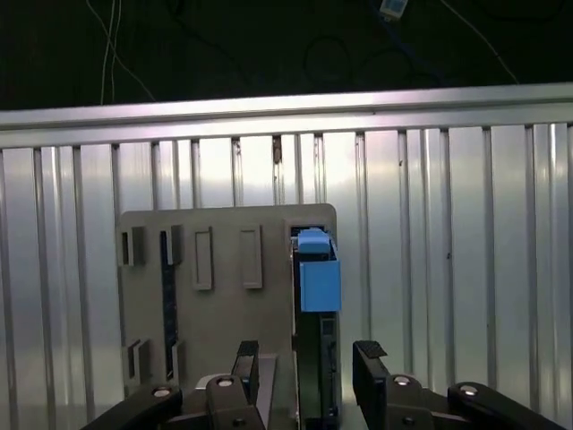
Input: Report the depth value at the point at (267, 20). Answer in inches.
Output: 45.3 in
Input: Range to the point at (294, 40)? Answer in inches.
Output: 45.3 in
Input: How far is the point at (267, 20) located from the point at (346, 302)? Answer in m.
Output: 1.094 m
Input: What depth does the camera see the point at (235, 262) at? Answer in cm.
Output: 33.8 cm
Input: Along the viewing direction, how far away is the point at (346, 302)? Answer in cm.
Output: 34.4 cm
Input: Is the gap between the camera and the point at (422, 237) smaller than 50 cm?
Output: yep
